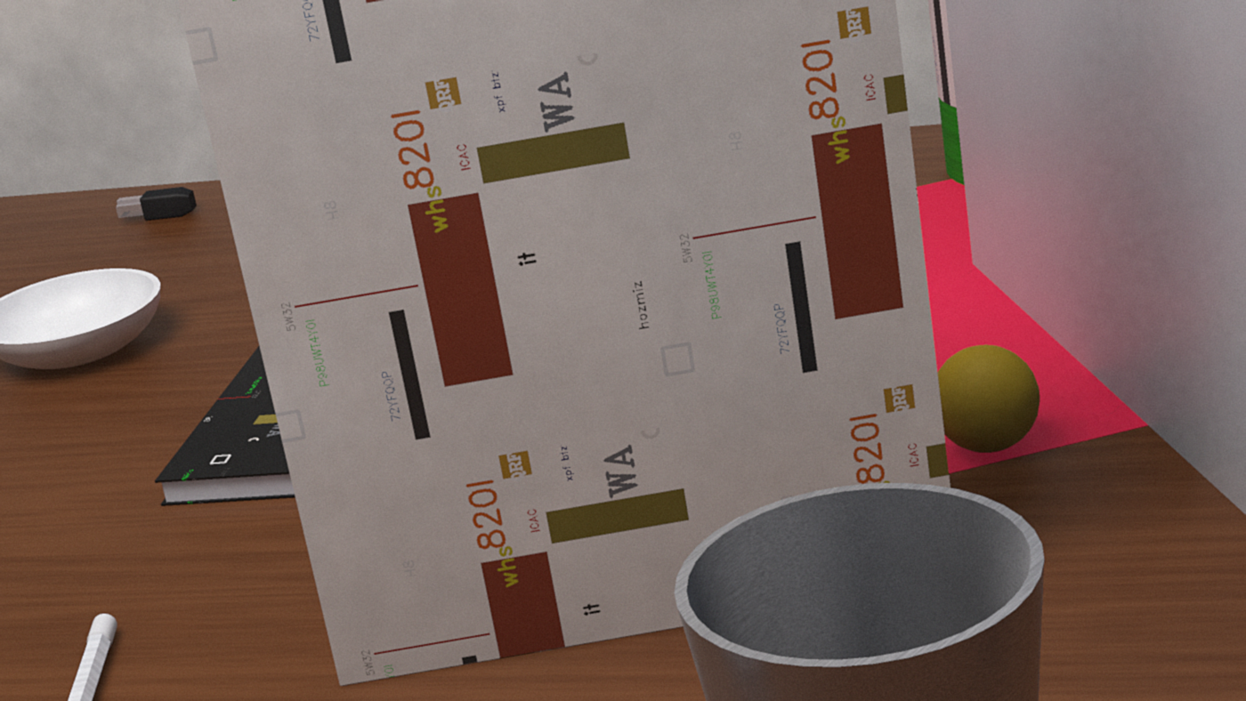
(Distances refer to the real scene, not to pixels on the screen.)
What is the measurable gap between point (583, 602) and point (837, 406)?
0.107m

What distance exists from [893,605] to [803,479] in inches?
5.98

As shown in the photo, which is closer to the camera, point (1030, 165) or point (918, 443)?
point (918, 443)

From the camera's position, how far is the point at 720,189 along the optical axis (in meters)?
0.708

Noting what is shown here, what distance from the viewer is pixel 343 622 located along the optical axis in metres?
0.755

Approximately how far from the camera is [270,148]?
69.3cm

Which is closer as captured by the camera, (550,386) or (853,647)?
(853,647)

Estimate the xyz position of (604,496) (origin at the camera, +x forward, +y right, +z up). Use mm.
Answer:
(745, -6, -48)

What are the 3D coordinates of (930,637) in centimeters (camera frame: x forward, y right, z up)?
(59.7, 8.0, -7.5)

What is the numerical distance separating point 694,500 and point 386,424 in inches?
4.07

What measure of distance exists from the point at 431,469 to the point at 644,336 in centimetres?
8.2

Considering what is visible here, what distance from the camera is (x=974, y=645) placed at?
51.8 cm

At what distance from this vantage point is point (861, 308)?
726mm

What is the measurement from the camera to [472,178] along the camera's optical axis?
0.701m

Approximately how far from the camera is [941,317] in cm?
97.2

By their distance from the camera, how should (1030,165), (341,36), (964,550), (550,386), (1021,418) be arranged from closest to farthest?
(964,550), (341,36), (550,386), (1021,418), (1030,165)

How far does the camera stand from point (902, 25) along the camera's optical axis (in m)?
1.456

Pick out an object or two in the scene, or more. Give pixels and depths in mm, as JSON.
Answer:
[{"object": "ball", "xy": [987, 398], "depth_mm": 825}]
